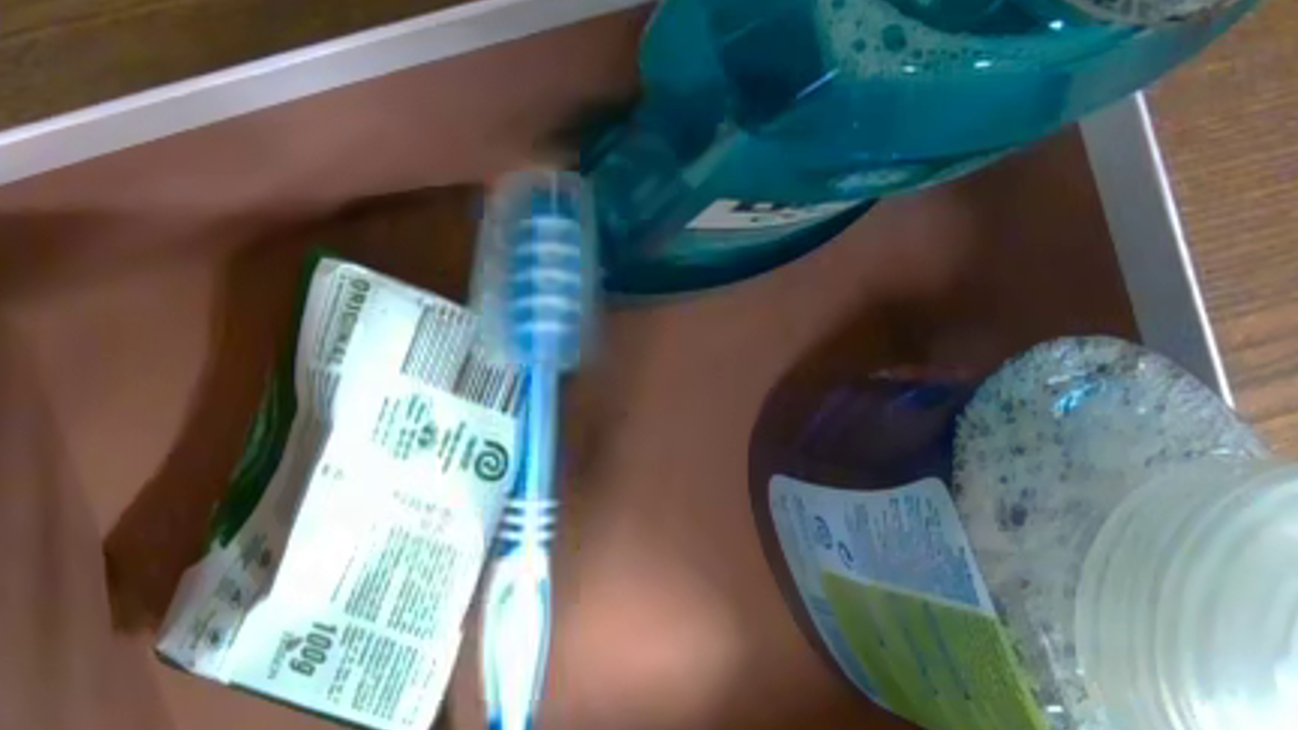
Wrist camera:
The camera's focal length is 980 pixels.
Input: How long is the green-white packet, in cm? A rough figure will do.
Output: 8 cm.
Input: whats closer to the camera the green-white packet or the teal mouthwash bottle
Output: The teal mouthwash bottle.
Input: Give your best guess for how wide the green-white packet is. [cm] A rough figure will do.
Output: 6 cm.
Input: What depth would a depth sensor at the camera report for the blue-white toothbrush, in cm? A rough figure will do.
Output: 20 cm.
